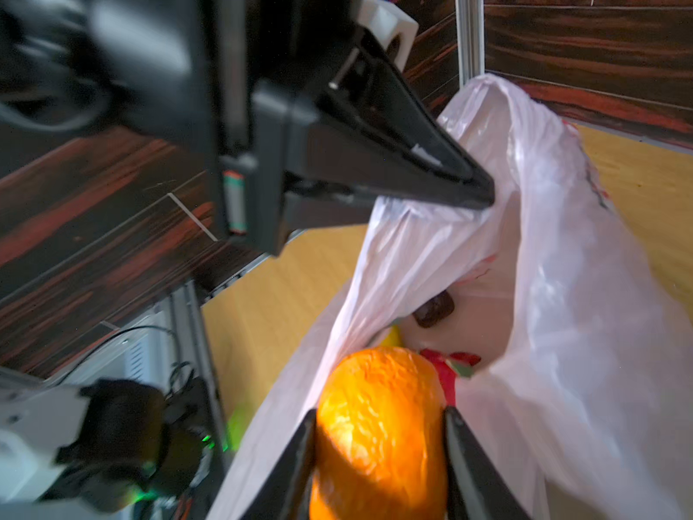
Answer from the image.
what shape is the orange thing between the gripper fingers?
it's rounded, roughly like a ball or an egg.
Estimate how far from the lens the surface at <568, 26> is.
Approximately 42.6 cm
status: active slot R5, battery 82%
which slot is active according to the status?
the active slot is R5.
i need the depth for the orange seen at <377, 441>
Approximately 7.0 cm
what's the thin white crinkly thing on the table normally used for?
it's a plastic bag, normally used for carrying things like groceries.
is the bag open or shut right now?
it's open, with its edge held up by the black gripper.
